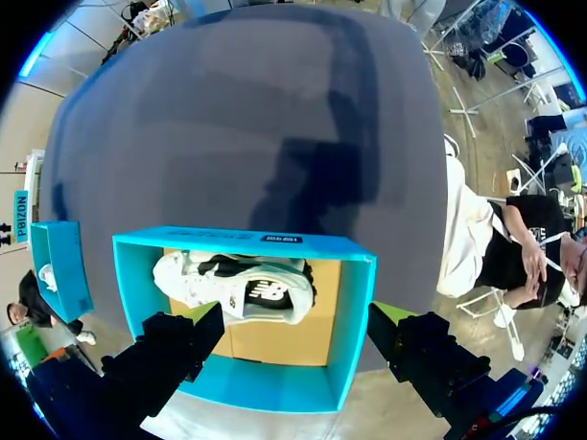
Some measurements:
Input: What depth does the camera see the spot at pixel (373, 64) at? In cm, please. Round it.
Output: About 33 cm.
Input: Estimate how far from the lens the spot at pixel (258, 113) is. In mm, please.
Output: That's 342 mm.
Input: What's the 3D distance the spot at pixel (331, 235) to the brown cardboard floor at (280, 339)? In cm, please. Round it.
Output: It's about 24 cm.
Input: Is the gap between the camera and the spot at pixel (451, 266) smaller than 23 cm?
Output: Nope
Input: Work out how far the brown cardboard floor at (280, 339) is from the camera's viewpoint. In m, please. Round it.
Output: Close to 0.36 m.
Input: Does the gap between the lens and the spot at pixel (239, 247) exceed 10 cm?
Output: Yep
